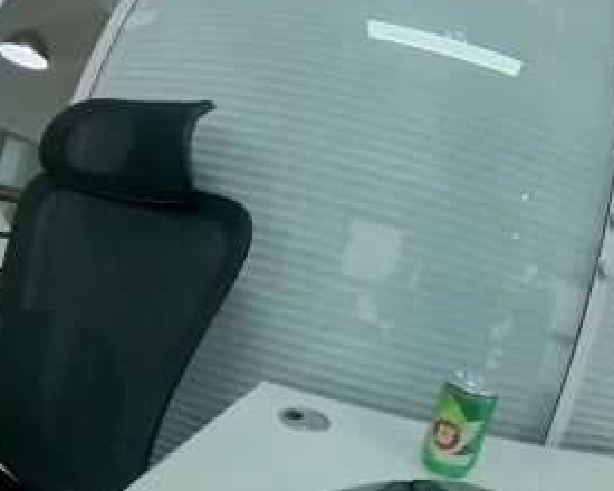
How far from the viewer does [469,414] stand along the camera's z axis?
28.6 centimetres

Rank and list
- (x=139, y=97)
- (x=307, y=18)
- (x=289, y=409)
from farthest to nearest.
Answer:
(x=139, y=97), (x=307, y=18), (x=289, y=409)

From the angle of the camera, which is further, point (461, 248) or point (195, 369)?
point (195, 369)

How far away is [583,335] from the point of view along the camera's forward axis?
43.0 cm

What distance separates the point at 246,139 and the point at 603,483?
80.7 centimetres

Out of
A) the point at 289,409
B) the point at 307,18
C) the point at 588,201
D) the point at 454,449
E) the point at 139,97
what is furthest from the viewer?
the point at 139,97

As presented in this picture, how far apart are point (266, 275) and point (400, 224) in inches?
9.58

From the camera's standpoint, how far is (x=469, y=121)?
0.54 metres

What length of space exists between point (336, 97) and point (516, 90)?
1.070 feet

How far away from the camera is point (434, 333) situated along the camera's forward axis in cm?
51.6

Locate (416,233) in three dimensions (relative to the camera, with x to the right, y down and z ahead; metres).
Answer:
(0.178, -0.025, 0.543)

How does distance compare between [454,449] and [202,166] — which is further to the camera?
[202,166]

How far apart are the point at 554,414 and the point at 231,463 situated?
531 mm

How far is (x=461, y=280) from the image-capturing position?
20.29 inches

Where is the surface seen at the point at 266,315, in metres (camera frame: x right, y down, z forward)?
(-0.072, 0.119, 0.589)

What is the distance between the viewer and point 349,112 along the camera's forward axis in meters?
0.60

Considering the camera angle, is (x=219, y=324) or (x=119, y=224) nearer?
(x=119, y=224)

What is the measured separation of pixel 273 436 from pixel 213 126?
0.55m

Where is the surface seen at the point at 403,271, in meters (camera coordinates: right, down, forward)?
(0.156, 0.040, 0.542)

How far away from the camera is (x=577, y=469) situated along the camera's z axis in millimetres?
303

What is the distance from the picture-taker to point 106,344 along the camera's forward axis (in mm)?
457

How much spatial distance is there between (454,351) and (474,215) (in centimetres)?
23.7

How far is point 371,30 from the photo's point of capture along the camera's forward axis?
60.8cm
